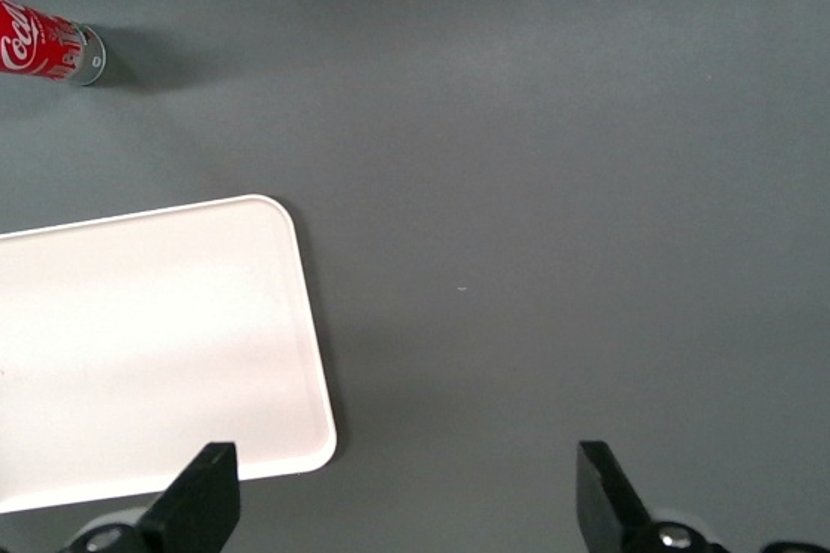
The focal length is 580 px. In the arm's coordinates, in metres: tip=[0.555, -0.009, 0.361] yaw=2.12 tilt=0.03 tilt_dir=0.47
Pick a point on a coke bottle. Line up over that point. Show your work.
Coke bottle: pixel (21, 52)
Spot straight below the gripper: (429, 249)
Offset right in the image ≈ -0.287 m
Offset up in the image ≈ 0.162 m
Image right, in the arm's axes = (cos(yaw), sin(yaw)) = (cos(2.12), sin(2.12)) = (-0.522, 0.853)
Image up, in the arm's axes = (-sin(yaw), cos(yaw)) = (-0.853, -0.522)
Move = offset right · image right + offset up · image up = -0.287 · (-0.522, 0.853) + 0.162 · (-0.853, -0.522) = (0.012, -0.329) m
New position = tip + move = (0.555, -0.009) + (0.012, -0.329) = (0.567, -0.338) m
Distance to move = √(0.012² + (-0.329)²) = 0.329 m
Lined up to begin with (within 0.02 m)? 0.329 ≥ 0.02, so no
